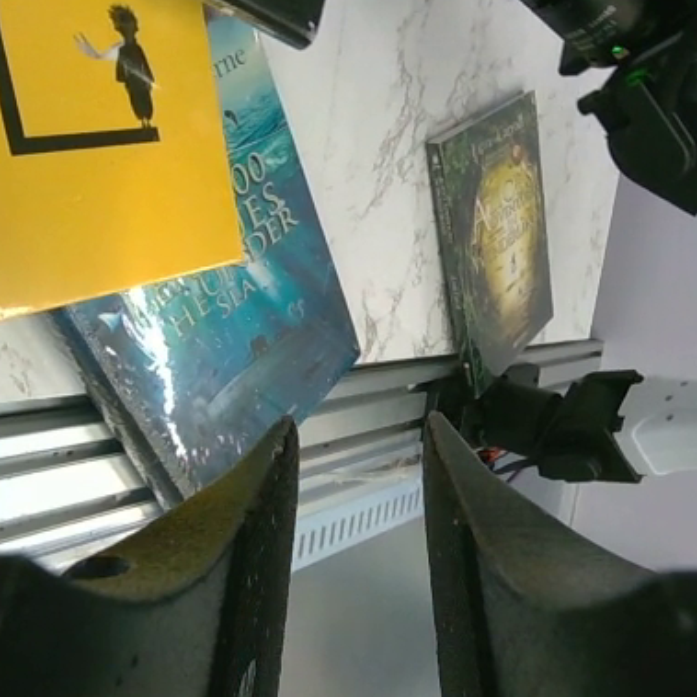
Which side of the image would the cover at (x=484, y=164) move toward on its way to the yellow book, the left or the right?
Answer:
left
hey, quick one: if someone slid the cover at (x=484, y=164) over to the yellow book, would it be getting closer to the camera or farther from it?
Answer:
closer
